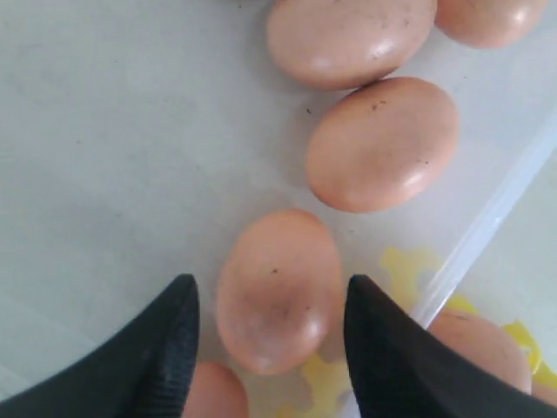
From this vantage point, how far off is point (117, 53)? Answer in millimeters. -> ~154 mm
Can you tell me which is farther away, point (170, 100) or point (522, 288)? -> point (522, 288)
What's the camera's distance to point (555, 267)? Answer in millimeters. -> ~213 mm
So how far away from us is point (81, 25) in this picture? Answer in millimeters. -> ~150 mm
